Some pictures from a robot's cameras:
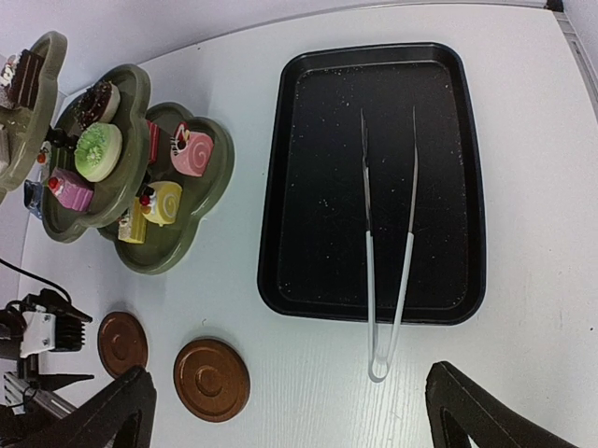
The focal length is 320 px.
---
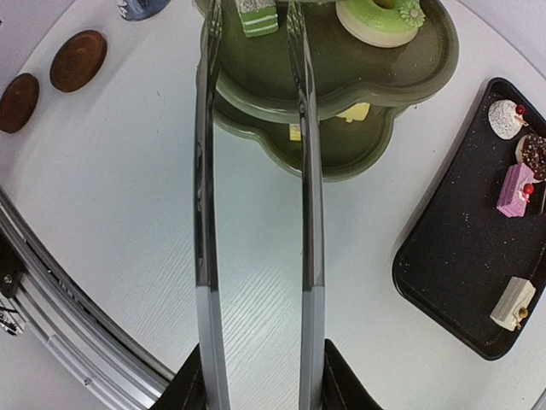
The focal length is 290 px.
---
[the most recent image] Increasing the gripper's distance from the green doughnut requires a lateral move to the left.
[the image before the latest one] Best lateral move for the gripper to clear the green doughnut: right.
